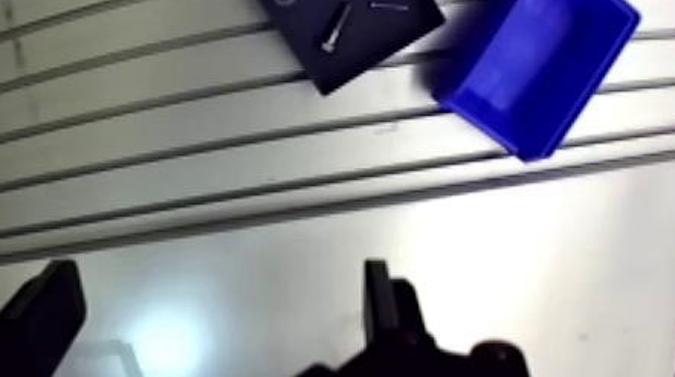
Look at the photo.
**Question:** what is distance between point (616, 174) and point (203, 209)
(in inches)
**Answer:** 16.2 in.

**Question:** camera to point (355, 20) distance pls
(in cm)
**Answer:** 49.8 cm.

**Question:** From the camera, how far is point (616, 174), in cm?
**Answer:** 54.4 cm.

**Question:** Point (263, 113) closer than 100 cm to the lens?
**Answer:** Yes.

